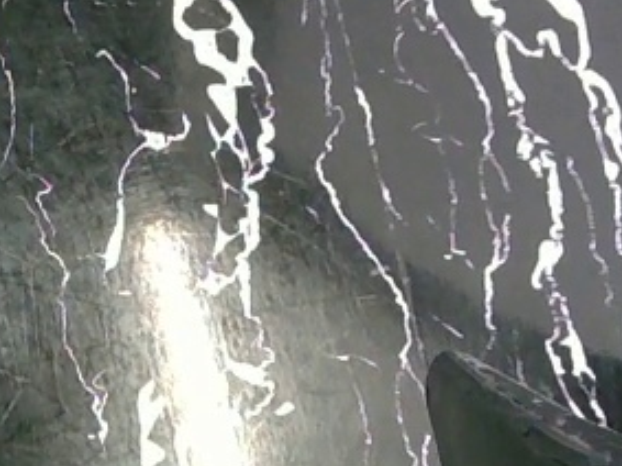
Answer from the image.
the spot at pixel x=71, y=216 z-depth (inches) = 8.5
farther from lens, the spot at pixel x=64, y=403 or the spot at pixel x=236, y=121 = spot at pixel x=236, y=121
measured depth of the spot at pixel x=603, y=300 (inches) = 13.9
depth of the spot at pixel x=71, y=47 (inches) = 8.8
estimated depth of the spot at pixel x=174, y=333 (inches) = 9.1
